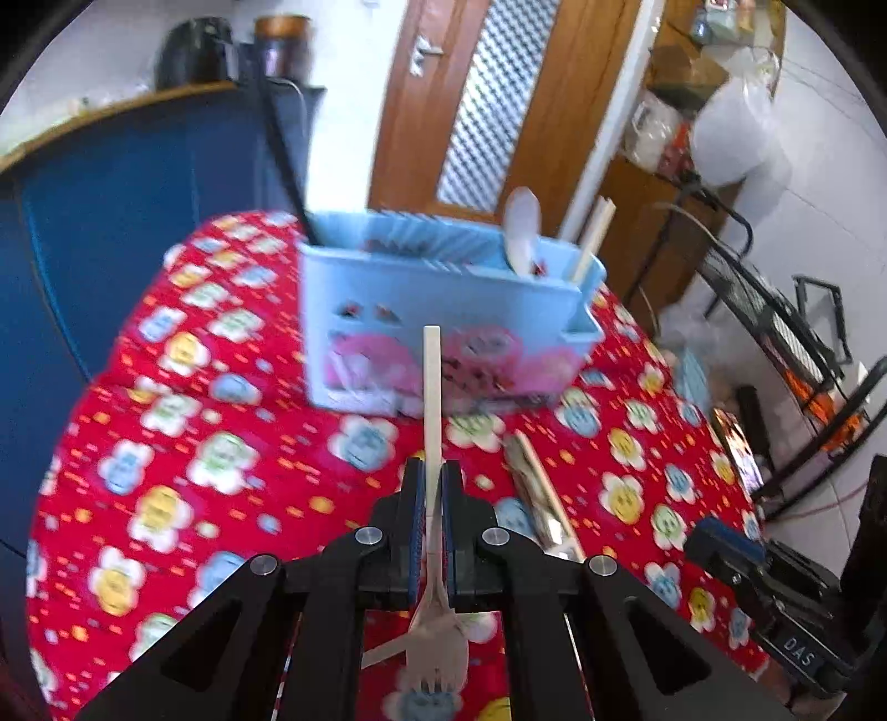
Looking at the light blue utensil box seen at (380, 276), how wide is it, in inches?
4.9
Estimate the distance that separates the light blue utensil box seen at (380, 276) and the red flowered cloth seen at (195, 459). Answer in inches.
5.8
